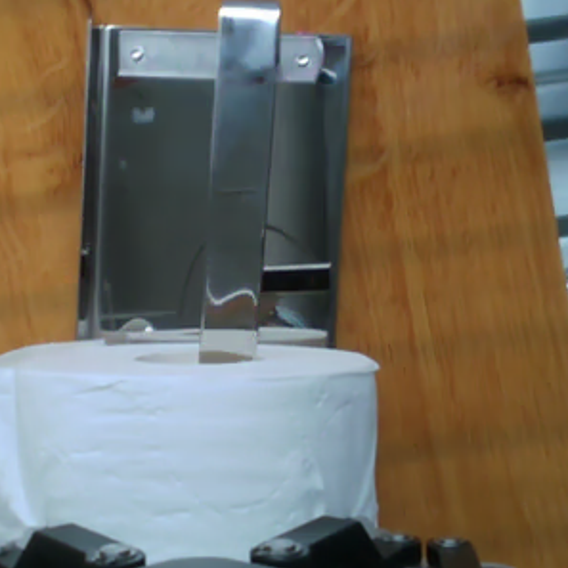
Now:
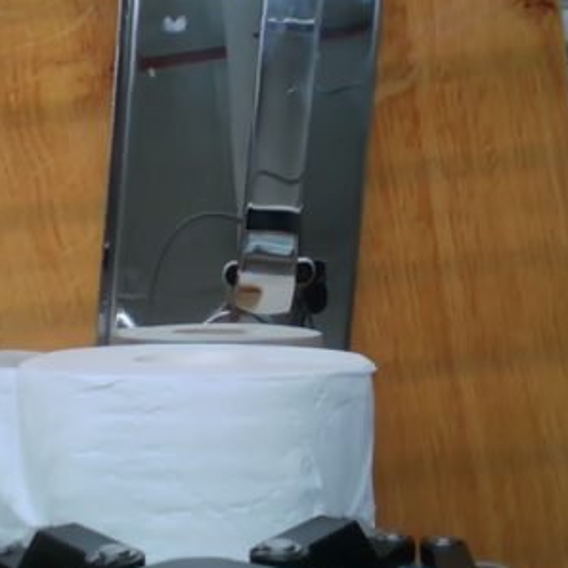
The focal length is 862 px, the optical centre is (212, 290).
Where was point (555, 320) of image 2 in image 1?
[537, 400]
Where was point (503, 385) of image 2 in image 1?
[485, 467]
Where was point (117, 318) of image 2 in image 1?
hidden
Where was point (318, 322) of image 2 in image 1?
hidden
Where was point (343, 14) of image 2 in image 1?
[310, 99]
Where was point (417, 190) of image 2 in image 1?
[392, 271]
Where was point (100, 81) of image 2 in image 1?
[71, 171]
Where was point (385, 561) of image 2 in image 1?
on the gripper
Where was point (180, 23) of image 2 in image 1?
[149, 114]
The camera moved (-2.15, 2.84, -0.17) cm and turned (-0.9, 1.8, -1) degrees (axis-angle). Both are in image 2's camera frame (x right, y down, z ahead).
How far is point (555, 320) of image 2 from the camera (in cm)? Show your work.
Match in image 1: (537, 400)
Lens distortion: small
Corrected for the turn = (537, 400) rotated by (0.9, -1.8, 1) degrees = (504, 390)
Shift in y = 390 - 320 = 70 px
Pixels from centre = 390 - 290 = 100 px
Depth = (focal length × move down - pixels from centre × move ahead) / shift = (862 × 2.84 - 100 × (-0.17)) / 70 = (2448.08 - (-17)) / 70 = 2465.08 / 70 = 35.2 cm
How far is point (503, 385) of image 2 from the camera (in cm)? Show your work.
Match in image 1: (485, 467)
Lens distortion: small
Corrected for the turn = (485, 467) rotated by (0.9, -1.8, 1) degrees = (452, 456)
Shift in y = 456 - 385 = 71 px
Pixels from centre = 456 - 290 = 166 px
Depth = (focal length × move down - pixels from centre × move ahead) / shift = (862 × 2.84 - 166 × (-0.17)) / 71 = (2448.08 - (-28.22)) / 71 = 2476.3 / 71 = 34.9 cm
